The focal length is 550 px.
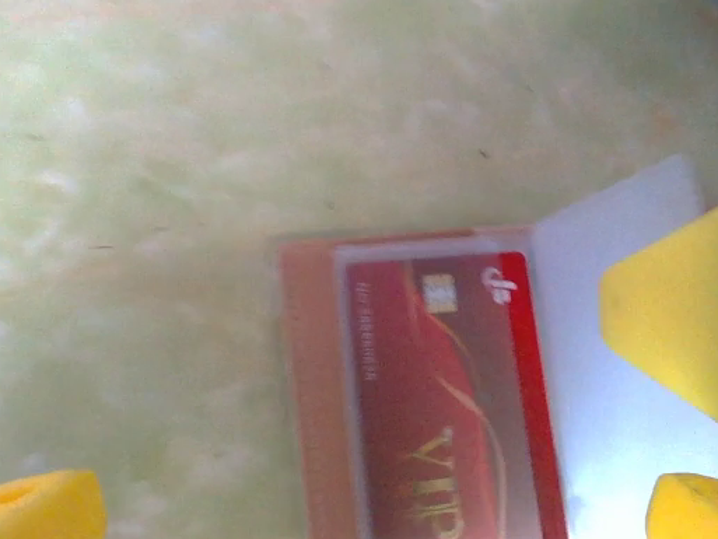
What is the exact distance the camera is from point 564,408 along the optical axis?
15.4 cm

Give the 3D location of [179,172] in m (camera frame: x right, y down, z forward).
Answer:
(-0.054, -0.029, 0.168)

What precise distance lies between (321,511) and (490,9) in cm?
17.3

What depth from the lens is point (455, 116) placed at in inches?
7.18

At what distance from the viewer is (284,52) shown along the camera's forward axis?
0.182 m

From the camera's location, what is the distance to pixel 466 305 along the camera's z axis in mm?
158

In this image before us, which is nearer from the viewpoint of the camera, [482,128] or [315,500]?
[315,500]

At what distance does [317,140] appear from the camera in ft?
0.575

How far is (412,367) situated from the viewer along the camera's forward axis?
15.2cm

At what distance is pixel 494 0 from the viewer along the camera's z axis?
0.195 m

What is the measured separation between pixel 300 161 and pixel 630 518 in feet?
0.454

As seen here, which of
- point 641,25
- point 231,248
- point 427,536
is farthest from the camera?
point 641,25

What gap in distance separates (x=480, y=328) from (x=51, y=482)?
0.111 metres

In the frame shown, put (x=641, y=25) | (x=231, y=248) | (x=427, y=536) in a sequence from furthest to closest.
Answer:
(x=641, y=25)
(x=231, y=248)
(x=427, y=536)

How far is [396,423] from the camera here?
0.488ft

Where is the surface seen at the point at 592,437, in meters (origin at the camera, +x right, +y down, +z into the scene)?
(0.065, 0.047, 0.149)

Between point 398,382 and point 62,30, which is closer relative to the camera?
point 398,382

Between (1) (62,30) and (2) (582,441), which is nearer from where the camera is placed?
(2) (582,441)

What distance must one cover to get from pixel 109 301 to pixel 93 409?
30 millimetres

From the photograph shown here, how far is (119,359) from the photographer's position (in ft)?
0.502

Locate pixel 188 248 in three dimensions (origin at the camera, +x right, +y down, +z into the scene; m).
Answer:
(-0.050, -0.006, 0.163)

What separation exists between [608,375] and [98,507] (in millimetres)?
125

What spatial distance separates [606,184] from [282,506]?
14.3 cm
